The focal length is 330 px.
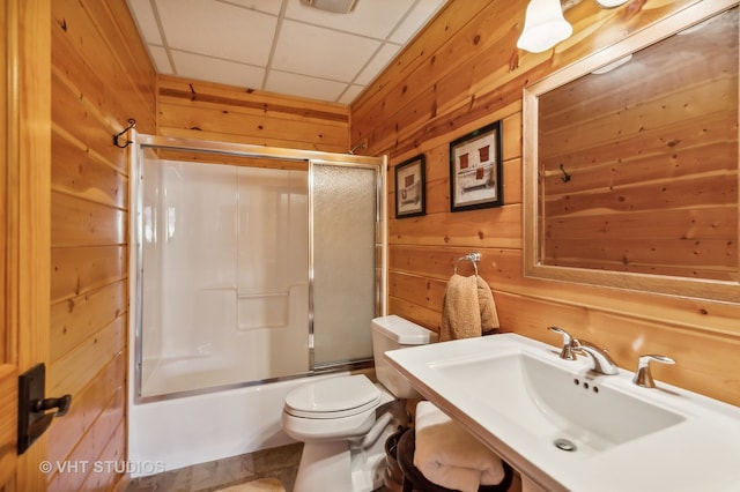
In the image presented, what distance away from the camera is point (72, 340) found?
1.08 meters

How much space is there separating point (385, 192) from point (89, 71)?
1563 mm

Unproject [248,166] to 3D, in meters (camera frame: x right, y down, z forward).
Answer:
(-0.97, -0.63, 2.59)

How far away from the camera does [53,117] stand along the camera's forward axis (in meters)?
0.94

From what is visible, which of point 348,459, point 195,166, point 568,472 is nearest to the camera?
point 568,472

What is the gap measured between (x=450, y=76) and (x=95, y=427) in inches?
85.2

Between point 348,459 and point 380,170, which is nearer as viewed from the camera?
point 348,459

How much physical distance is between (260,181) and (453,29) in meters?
1.74

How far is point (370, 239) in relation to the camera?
7.36 ft

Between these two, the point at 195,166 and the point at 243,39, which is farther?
the point at 195,166

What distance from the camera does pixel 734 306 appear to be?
0.70 m

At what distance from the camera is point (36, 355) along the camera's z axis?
0.59m

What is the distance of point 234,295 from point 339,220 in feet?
3.57

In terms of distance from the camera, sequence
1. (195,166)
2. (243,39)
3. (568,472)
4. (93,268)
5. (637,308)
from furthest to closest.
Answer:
(195,166) > (243,39) > (93,268) > (637,308) > (568,472)

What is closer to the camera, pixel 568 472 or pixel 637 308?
pixel 568 472

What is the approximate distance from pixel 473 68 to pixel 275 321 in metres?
2.20

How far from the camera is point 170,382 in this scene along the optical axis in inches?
82.8

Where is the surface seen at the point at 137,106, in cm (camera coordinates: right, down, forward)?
(-131, -78, 184)

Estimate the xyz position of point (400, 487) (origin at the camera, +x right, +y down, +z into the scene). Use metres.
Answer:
(0.13, 1.01, 1.37)

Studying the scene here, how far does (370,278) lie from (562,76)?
1.53 meters

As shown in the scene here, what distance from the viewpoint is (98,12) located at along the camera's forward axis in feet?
4.24

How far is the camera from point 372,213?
2.25m

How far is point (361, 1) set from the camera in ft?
5.18
